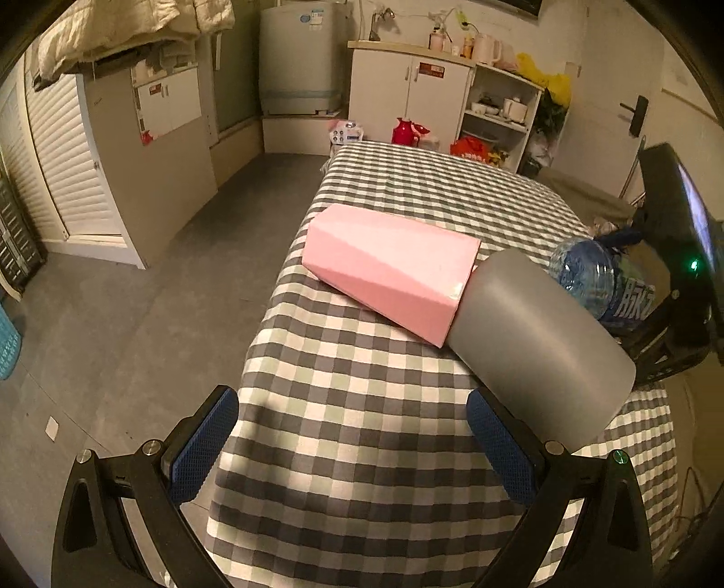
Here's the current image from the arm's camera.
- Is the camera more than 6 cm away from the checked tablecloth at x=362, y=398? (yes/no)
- Yes
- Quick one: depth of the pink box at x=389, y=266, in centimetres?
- About 13.5 cm
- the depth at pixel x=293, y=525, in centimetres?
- About 9.7 cm
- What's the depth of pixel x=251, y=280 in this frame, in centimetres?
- About 88.8 cm
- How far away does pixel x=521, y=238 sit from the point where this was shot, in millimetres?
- About 252 mm
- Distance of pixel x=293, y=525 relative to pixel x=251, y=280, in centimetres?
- About 87.2 cm
